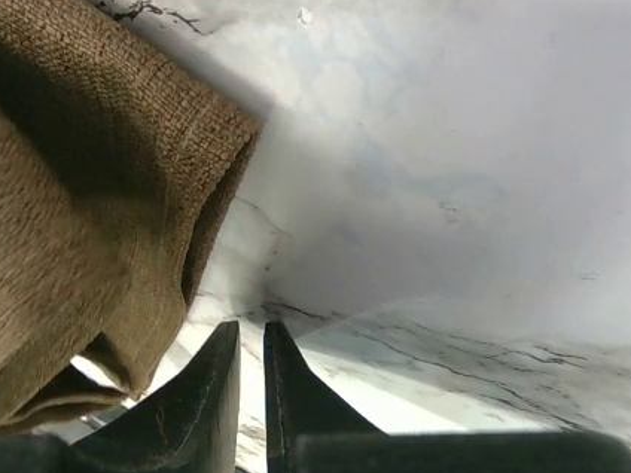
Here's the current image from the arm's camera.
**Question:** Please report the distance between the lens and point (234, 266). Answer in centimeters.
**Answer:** About 13.4 cm.

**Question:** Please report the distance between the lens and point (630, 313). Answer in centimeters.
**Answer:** About 8.5 cm.

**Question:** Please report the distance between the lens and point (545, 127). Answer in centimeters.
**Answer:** About 7.0 cm.

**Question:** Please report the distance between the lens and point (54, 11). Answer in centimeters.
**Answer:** About 8.5 cm.

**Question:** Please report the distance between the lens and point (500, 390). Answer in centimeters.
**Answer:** About 11.9 cm.

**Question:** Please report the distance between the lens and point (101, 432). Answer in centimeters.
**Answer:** About 7.9 cm.

